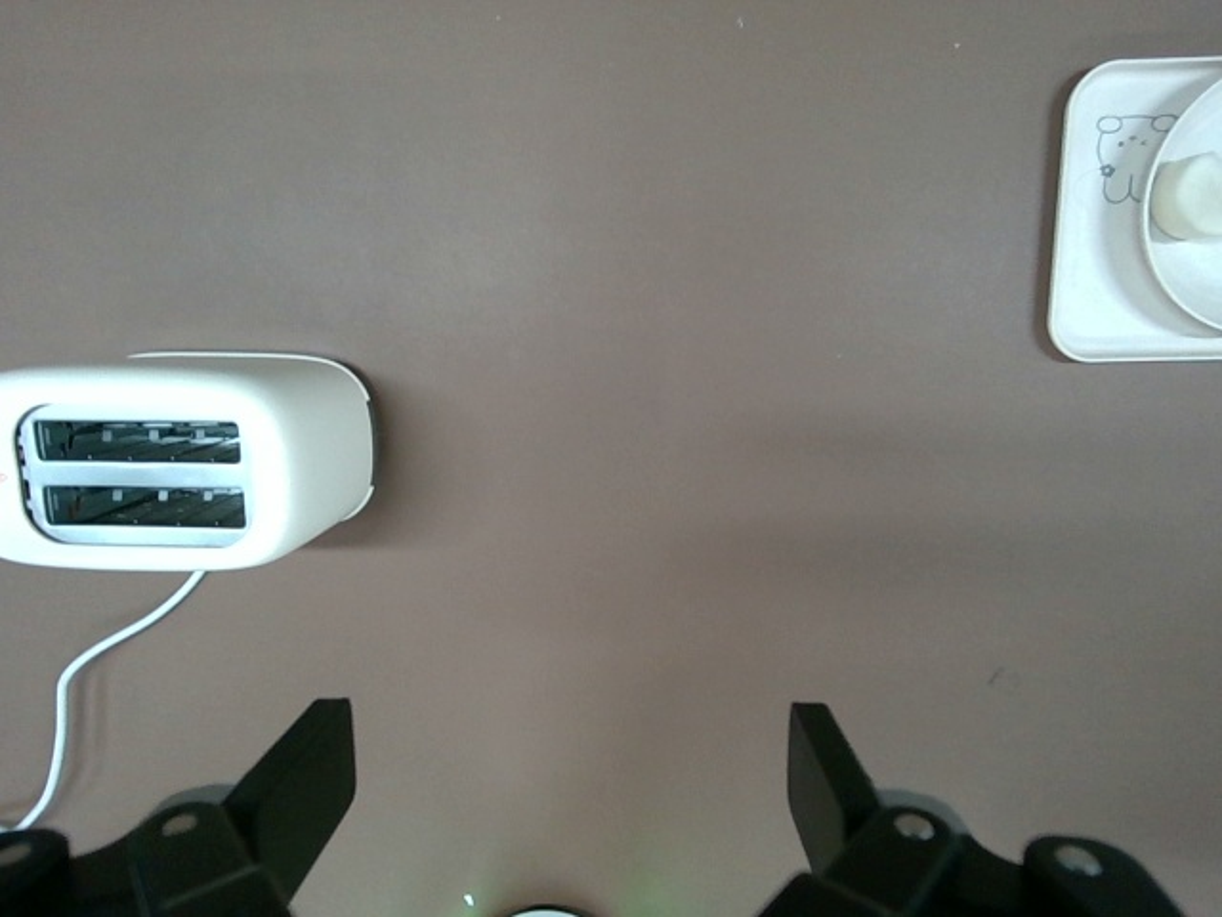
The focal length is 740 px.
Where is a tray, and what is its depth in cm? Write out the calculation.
Pixel: (1110, 306)
Edge pixels: (1135, 60), (1135, 360)
Size in the image = 360 - 60 = 300 px
Physical size ~ 22.4 cm
Depth = focal length * physical size / size in the image = 740 * 22.4 / 300 = 55.3 cm
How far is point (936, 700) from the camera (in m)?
0.644
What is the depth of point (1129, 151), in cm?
56.2
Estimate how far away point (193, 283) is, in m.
0.584
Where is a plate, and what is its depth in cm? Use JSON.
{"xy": [1186, 268], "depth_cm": 57.7}
